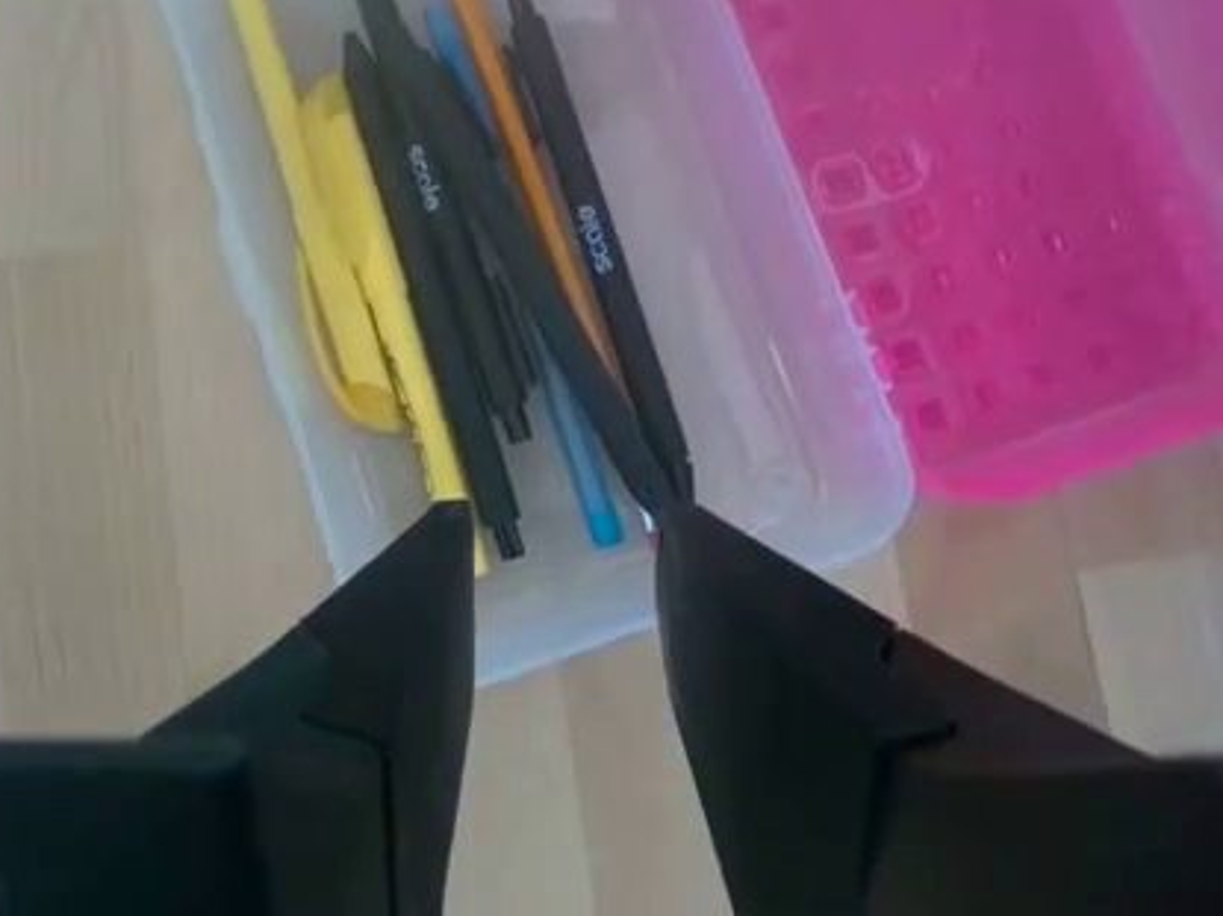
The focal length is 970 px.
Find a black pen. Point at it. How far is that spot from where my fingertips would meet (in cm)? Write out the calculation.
Where the fingertips would meet: at (567, 549), depth ≈ 10.9 cm
Black pen: at (464, 410), depth ≈ 24.6 cm
Ahead = object depth - fingertip depth = 24.6 - 10.9 = 13.7 cm
Right of the fingertips ≈ -1.3 cm
Down from the fingertips ≈ -1.2 cm
Distance = √(ahead² + right² + down²) = √(13.7² + (-1.3)² + (-1.2)²) = 13.8 cm
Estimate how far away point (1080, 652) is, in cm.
25.4
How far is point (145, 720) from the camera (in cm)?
24.1
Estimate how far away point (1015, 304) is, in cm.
26.4
